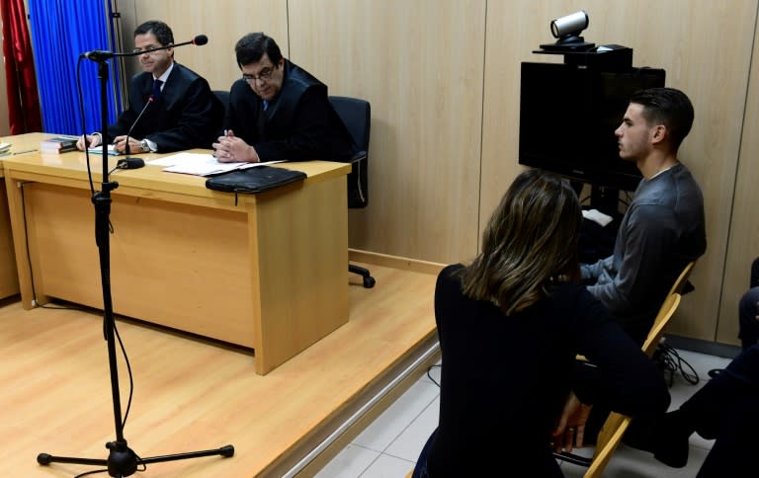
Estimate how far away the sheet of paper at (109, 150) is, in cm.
331.6
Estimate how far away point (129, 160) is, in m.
2.96
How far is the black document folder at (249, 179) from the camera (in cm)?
262.7
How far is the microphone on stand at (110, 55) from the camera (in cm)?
191.7
